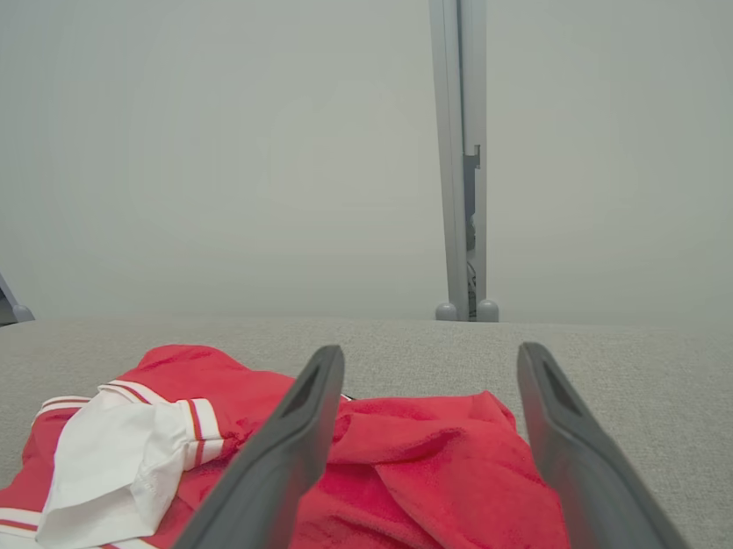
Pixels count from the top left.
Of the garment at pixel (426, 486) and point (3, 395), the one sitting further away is point (3, 395).
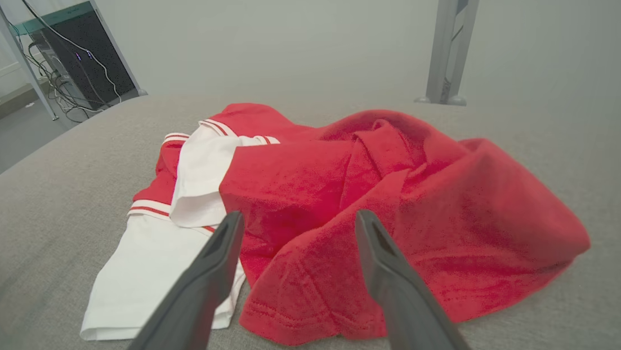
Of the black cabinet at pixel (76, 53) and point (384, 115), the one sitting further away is the black cabinet at pixel (76, 53).
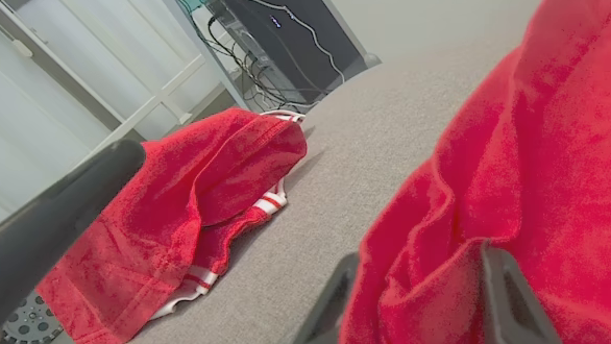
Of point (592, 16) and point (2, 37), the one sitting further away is point (2, 37).
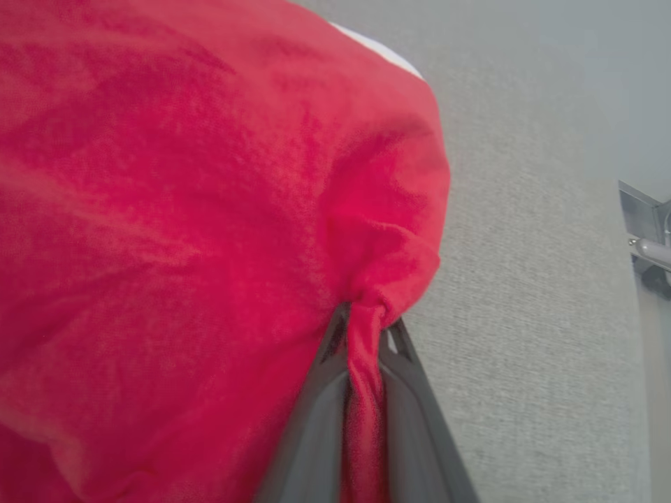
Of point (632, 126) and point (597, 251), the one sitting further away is point (632, 126).
